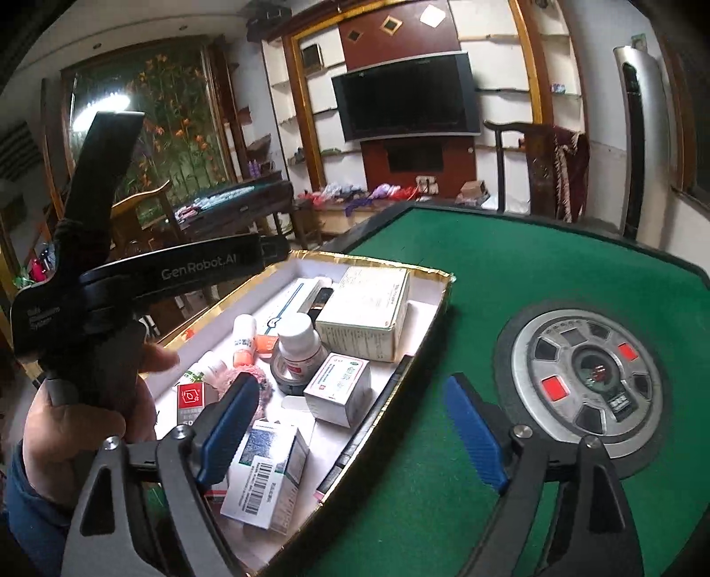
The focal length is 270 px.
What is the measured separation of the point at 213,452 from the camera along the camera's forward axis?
65mm

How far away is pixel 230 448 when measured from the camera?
0.077 m

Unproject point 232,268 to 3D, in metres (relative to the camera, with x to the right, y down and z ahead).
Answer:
(-0.048, -0.014, 0.103)

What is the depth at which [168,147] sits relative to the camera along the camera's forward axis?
2.038 m

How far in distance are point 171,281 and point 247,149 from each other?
3.435 m

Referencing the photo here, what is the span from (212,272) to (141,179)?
2994mm

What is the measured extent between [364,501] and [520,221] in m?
0.564

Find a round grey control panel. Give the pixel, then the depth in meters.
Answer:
[581, 373], 0.175 meters

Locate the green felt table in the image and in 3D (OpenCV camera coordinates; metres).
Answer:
[510, 275], at (0.214, -0.036, 0.323)

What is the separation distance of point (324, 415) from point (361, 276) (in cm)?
14.9

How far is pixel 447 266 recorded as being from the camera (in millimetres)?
367

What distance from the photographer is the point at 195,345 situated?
0.858 ft

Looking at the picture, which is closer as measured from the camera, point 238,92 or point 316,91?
point 316,91

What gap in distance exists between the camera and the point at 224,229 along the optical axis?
1383mm

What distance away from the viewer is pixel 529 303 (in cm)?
26.9

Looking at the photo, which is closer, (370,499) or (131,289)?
(131,289)

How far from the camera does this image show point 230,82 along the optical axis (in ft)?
7.339

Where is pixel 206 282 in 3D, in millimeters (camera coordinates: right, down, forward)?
(-56, -8, 95)

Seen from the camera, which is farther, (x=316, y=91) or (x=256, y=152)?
(x=256, y=152)
